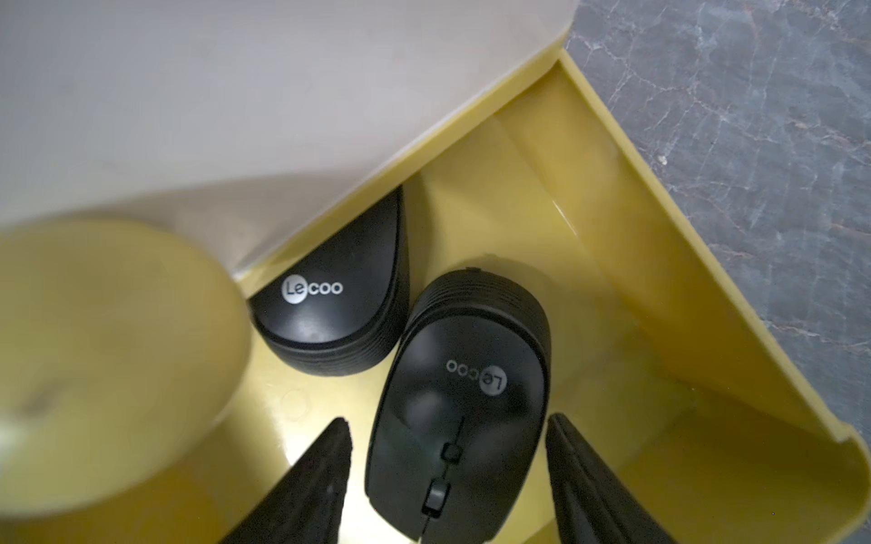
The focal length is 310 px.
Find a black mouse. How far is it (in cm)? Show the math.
Location: (467, 390)
Endpoints: (385, 385), (540, 435)
Apparent span = √((540 - 385)² + (435 - 385)²) = 163 px
True span ≈ 5.0 cm
Distance from the camera = focal length × true span / apparent span = 310 × 5.0 / 163 = 9.5 cm
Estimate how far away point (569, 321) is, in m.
0.134
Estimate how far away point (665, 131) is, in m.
0.143
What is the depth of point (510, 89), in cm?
7.0
